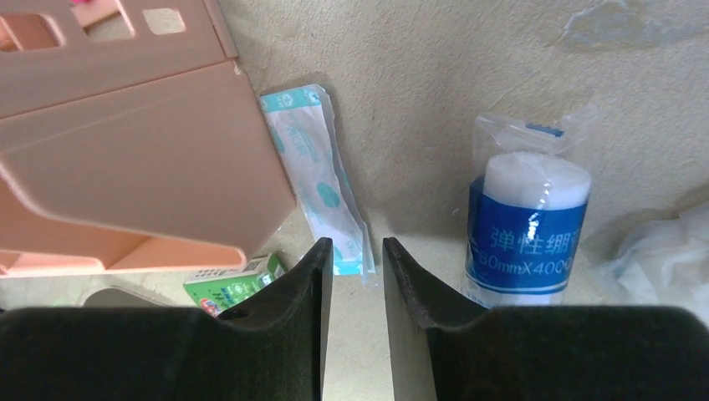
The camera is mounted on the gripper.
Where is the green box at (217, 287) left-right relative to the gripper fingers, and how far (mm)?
71 mm left, roughly.
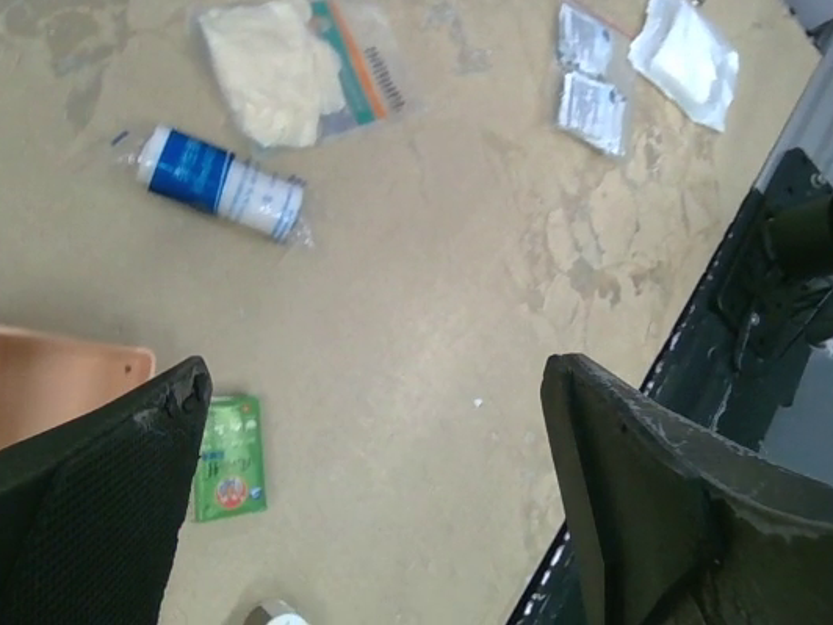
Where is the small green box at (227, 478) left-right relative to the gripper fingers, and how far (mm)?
87 mm left, roughly.
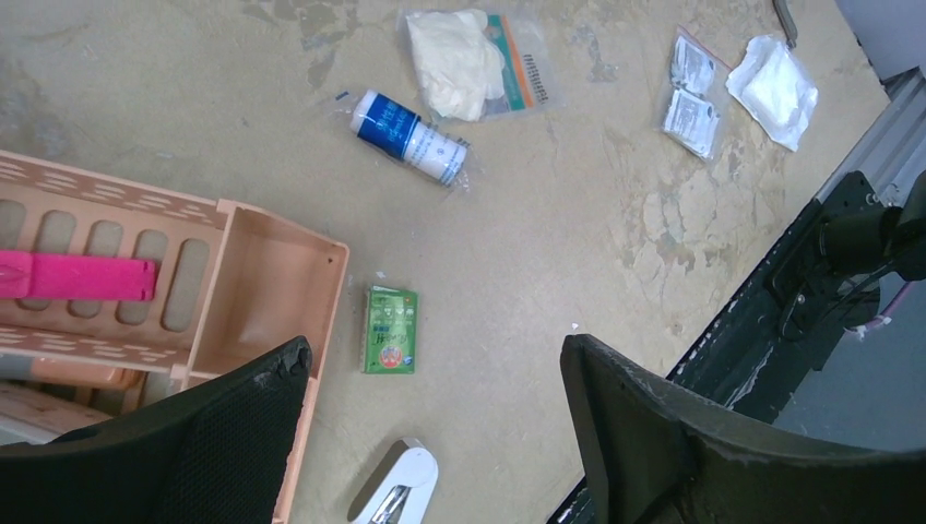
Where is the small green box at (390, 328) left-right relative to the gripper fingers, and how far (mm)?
46 mm left, roughly.
